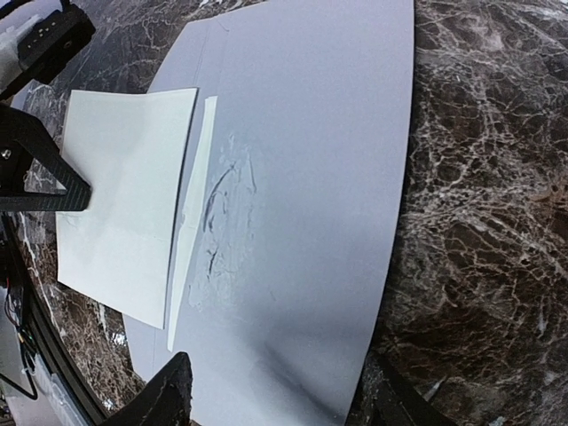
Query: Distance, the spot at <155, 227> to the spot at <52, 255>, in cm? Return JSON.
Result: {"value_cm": 17}
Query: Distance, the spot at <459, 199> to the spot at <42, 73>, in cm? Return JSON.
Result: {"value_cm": 24}
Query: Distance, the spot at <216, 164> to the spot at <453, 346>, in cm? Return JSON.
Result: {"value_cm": 12}
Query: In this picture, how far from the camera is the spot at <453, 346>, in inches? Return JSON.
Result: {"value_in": 3}
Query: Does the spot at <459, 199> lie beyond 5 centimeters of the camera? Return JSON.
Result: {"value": true}
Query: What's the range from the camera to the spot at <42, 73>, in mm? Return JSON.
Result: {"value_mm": 142}
